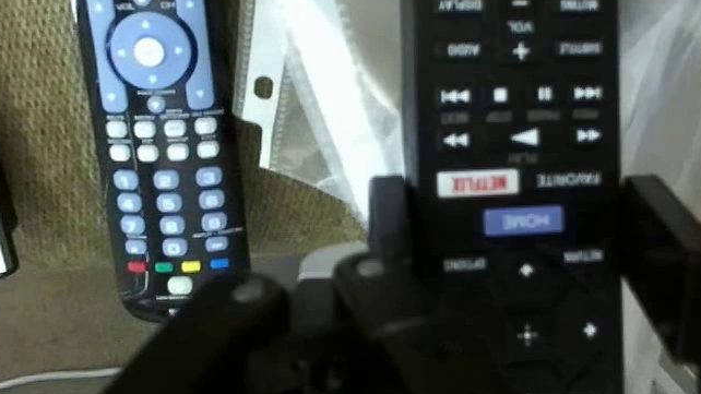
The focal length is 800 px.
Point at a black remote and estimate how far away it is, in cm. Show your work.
Pixel: (511, 71)
Edge pixels: (405, 145), (617, 141)
Size in the image = √((617 − 405)² + (145 − 141)²) = 212 px
Physical size ≈ 4.3 cm
Depth = focal length × physical size ÷ size in the image = 800 × 4.3 ÷ 212 = 16.2 cm
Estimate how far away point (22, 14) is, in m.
0.282
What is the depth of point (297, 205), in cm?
31.6
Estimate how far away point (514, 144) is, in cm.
15.7
